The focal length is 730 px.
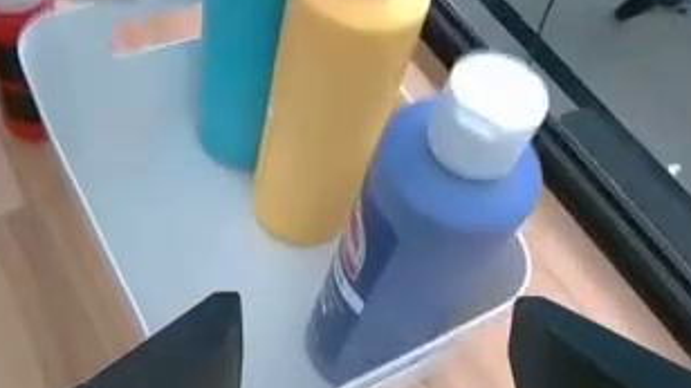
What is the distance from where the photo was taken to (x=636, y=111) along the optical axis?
1.77 meters

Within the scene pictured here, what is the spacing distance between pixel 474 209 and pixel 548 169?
0.23 metres

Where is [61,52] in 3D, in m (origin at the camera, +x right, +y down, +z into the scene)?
(-0.121, -0.060, 0.307)

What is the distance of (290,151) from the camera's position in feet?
0.99

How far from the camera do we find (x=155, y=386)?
0.241 ft

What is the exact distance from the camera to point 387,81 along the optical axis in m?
0.27

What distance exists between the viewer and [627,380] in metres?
0.08

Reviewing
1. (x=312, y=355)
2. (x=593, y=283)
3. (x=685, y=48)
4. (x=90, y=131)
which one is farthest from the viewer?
(x=685, y=48)

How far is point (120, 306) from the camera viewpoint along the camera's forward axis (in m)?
0.31

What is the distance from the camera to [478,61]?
19.9cm

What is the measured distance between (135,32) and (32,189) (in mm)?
121

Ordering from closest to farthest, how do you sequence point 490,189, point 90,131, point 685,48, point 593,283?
point 490,189 → point 90,131 → point 593,283 → point 685,48

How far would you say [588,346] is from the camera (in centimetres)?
8.6

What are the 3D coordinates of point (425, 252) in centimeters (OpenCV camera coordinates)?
(2.2, 1.7, 20.7)

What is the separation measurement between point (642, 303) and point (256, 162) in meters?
0.21

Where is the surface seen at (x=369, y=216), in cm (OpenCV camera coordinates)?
(0.7, 0.7, 21.9)

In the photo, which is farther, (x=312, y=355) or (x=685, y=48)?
(x=685, y=48)

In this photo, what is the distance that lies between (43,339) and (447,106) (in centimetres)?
20.4

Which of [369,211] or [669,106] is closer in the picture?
[369,211]

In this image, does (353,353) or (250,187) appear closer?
(353,353)

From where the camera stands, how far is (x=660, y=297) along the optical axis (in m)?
0.37

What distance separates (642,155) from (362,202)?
1.59 meters

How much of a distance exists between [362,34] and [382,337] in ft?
0.35
